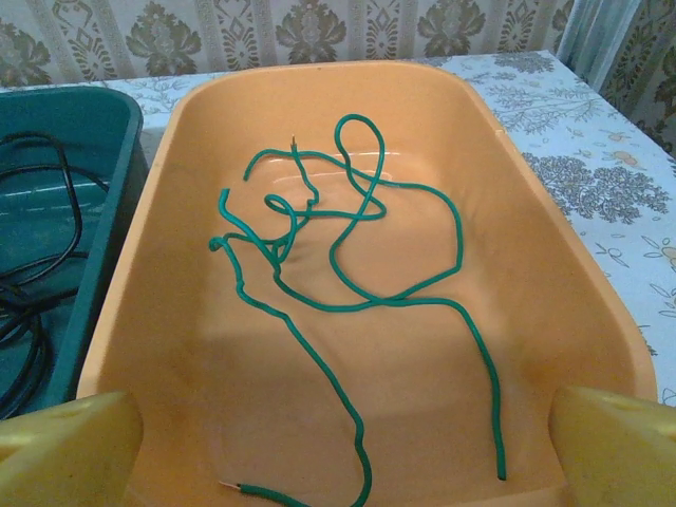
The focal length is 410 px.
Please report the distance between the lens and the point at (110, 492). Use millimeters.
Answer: 83 mm.
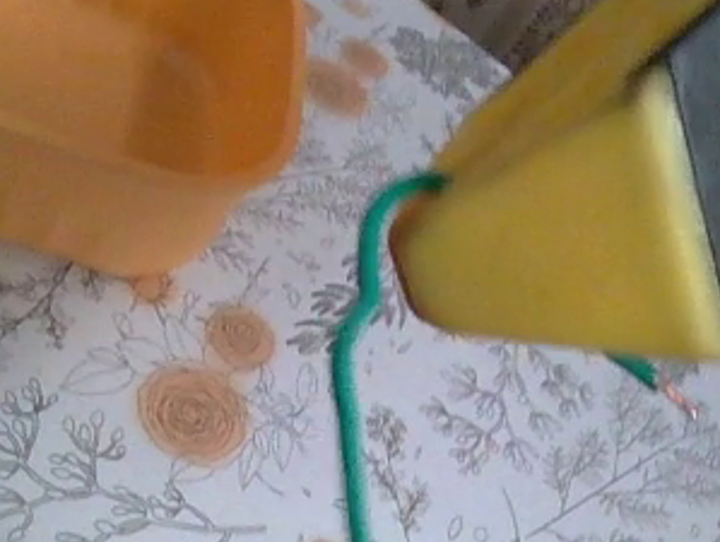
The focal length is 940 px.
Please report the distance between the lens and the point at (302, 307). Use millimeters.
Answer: 370 mm.
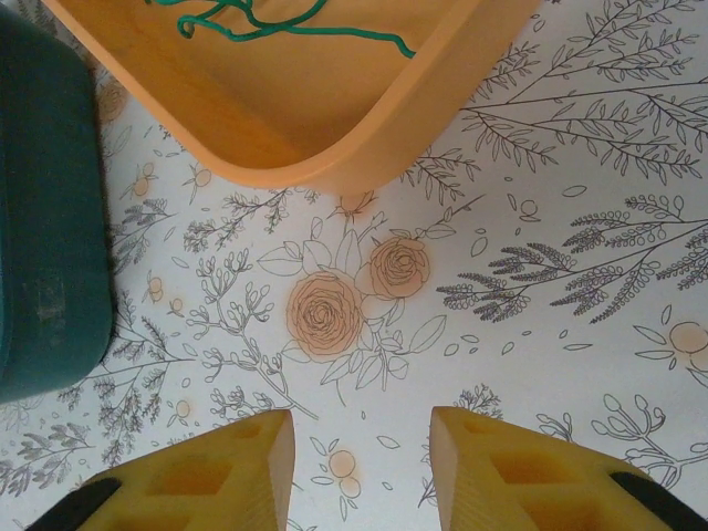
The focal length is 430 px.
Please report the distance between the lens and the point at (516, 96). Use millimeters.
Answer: 169 mm.
